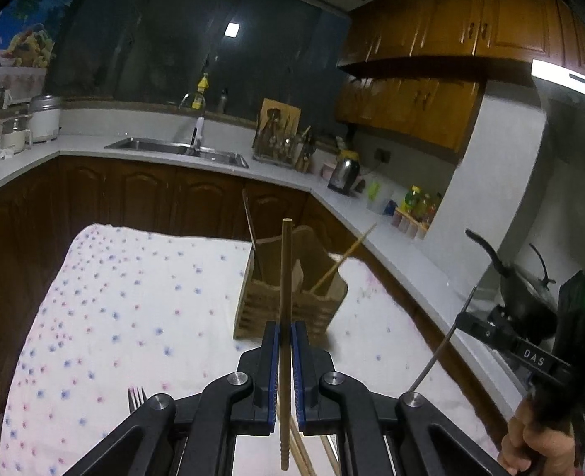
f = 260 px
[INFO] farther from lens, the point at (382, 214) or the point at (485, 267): The point at (382, 214).
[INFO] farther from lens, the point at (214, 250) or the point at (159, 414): The point at (214, 250).
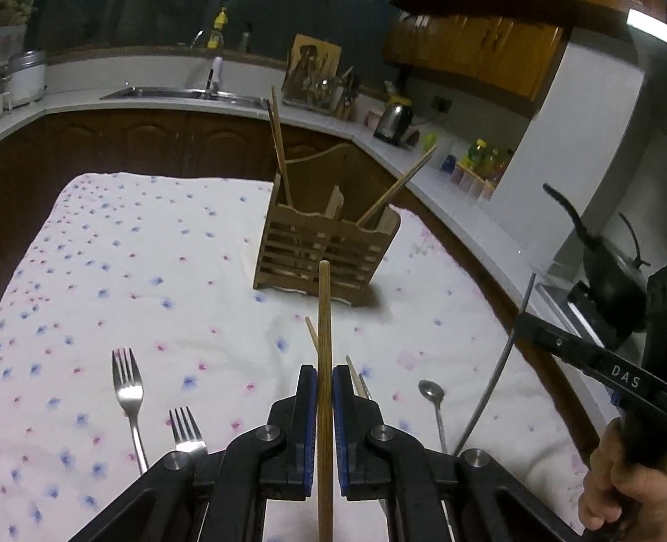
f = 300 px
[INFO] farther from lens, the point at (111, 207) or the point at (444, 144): The point at (444, 144).
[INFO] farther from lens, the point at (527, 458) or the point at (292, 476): The point at (527, 458).
